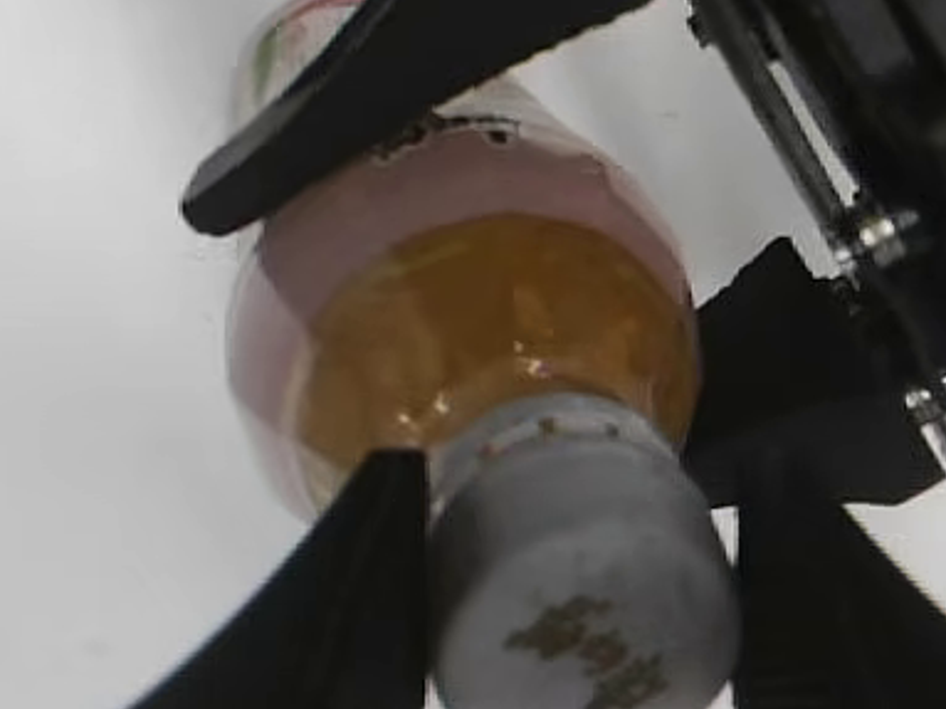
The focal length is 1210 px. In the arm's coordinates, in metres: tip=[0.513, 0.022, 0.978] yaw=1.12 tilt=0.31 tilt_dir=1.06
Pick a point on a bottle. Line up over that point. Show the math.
Bottle: at (458, 307)
Spot straight below the gripper: (587, 551)
Error right in the picture: about -0.006 m
Error up in the picture: about 0.015 m
Picture right, in the arm's axes = (cos(yaw), sin(yaw)) = (cos(1.12), sin(1.12)) = (0.436, 0.900)
Picture up, in the arm's axes = (-sin(yaw), cos(yaw)) = (-0.900, 0.436)
Move = error right * picture right + error up * picture up = -0.006 * (0.436, 0.900) + 0.015 * (-0.900, 0.436) = (-0.016, 0.001) m
New position = tip + move = (0.513, 0.022) + (-0.016, 0.001) = (0.497, 0.023) m
Distance to move = sqrt((-0.016)^2 + 0.001^2) = 0.016 m
Lined up already (within 0.02 m)? 0.016 < 0.02, so yes
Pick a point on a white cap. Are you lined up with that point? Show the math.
White cap: at (586, 616)
Spot straight below the gripper: (587, 551)
Error right in the picture: about -0.005 m
Error up in the picture: about 0.004 m
Picture right, in the arm's axes = (cos(yaw), sin(yaw)) = (cos(1.12), sin(1.12)) = (0.436, 0.900)
Picture up, in the arm's axes = (-sin(yaw), cos(yaw)) = (-0.900, 0.436)
Move = error right * picture right + error up * picture up = -0.005 * (0.436, 0.900) + 0.004 * (-0.900, 0.436) = (-0.006, -0.003) m
New position = tip + move = (0.513, 0.022) + (-0.006, -0.003) = (0.507, 0.019) m
Distance to move = sqrt((-0.006)^2 + (-0.003)^2) = 0.007 m
Lined up (within 0.02 m)? 0.007 < 0.02, so yes
